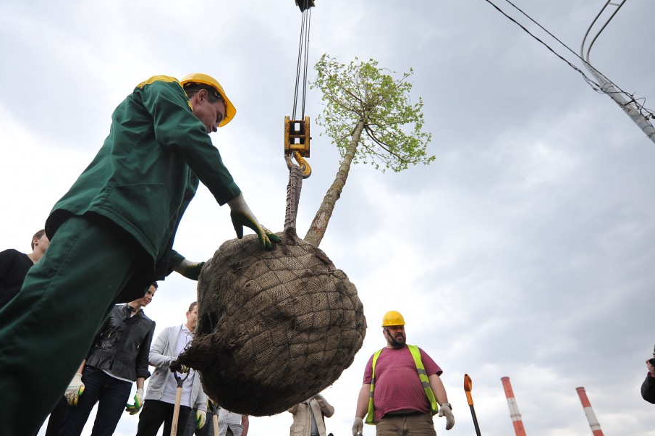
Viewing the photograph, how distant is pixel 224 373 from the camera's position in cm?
213

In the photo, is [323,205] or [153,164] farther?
[323,205]

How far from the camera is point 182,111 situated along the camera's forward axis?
81.3 inches

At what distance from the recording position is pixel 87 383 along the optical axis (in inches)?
164

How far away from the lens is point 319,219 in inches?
313

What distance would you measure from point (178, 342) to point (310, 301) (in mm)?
3663

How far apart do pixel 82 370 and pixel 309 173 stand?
9.81 feet

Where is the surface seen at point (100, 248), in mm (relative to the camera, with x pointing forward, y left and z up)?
(1728, 856, -113)

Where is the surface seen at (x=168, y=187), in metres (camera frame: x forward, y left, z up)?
(2.04, 0.71, 0.13)

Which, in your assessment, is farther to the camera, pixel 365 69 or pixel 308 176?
pixel 365 69

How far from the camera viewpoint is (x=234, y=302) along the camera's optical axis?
217 cm

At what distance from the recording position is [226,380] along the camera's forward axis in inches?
85.8

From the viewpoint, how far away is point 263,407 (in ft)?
7.61

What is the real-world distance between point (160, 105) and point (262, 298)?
987 millimetres

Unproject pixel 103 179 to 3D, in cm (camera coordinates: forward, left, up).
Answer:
(189, 92, 16)

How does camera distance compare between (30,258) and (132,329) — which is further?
(132,329)

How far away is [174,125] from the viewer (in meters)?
2.00

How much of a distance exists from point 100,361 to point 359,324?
3045 millimetres

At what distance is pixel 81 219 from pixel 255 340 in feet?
2.89

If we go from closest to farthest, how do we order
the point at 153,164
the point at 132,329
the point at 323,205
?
the point at 153,164
the point at 132,329
the point at 323,205

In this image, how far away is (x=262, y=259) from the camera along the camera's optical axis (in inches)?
90.1

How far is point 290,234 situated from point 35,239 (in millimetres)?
2727

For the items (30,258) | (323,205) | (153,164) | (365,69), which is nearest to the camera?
(153,164)
